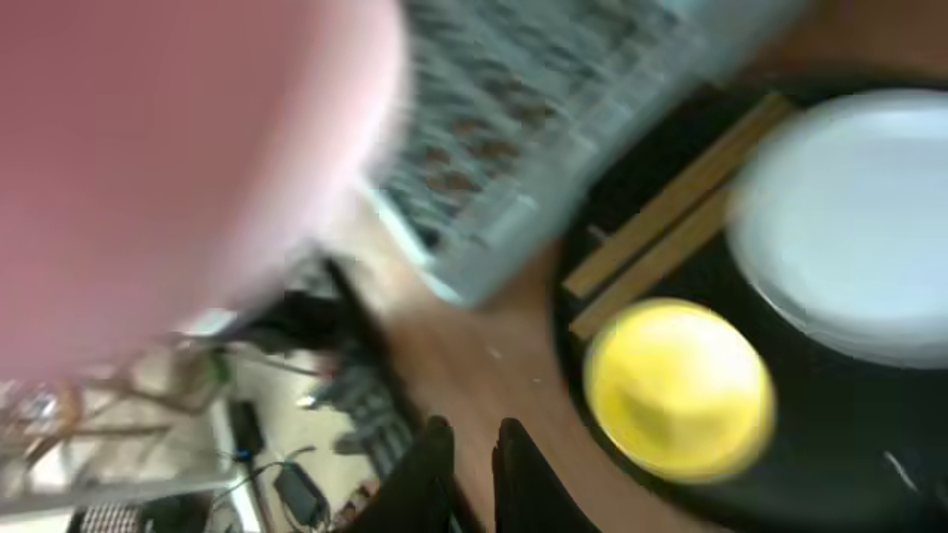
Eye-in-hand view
image from the wrist: is it up or down to get on the round tray @ <848, 474> It's down.
How distant is the yellow bowl @ <679, 390> from the gripper fingertips? Roughly is fine. 0.34 meters in a straight line.
Lateral offset, tool tip to the round tray @ <848, 474>? Roughly is fine. 0.26 meters right, roughly.
Ignoring left-right and up-down, how far ahead of the fingers along the gripper's pointing direction is the round tray @ <848, 474>? Roughly is fine. Roughly 0.16 meters ahead of the tips.
